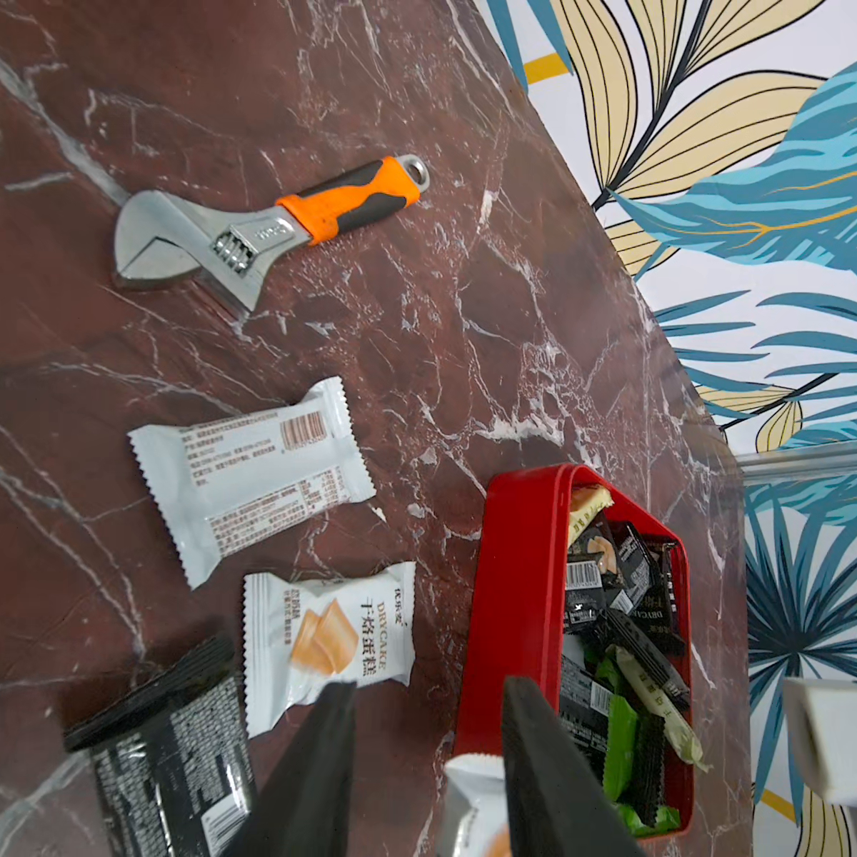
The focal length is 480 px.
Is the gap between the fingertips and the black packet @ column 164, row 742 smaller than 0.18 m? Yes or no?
Yes
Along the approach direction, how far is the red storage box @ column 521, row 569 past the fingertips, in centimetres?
14.5 cm
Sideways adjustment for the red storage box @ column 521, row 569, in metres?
0.054 m right
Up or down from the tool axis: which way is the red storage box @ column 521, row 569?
Down
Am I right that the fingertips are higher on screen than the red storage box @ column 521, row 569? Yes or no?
No
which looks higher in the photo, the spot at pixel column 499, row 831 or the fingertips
The fingertips
